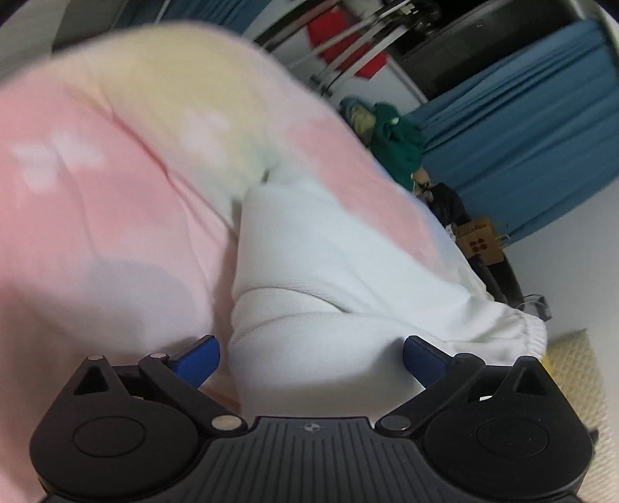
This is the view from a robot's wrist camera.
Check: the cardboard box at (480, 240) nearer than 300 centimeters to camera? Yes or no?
Yes.
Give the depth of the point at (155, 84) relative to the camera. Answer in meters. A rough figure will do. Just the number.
0.22
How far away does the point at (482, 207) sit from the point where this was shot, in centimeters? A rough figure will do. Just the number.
188
